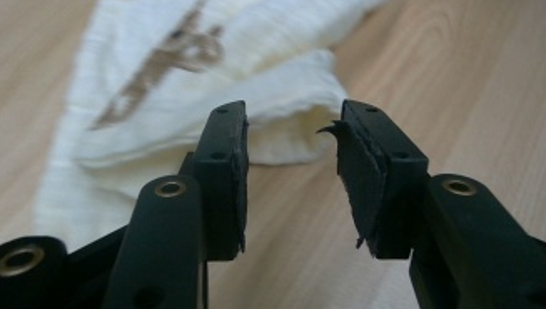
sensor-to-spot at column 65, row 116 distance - 6.1 in.
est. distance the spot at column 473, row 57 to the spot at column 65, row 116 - 7.9 in.
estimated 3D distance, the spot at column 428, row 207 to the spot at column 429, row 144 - 3.9 in.
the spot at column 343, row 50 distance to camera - 7.2 in.
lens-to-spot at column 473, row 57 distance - 7.4 in.
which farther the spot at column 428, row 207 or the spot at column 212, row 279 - The spot at column 212, row 279.
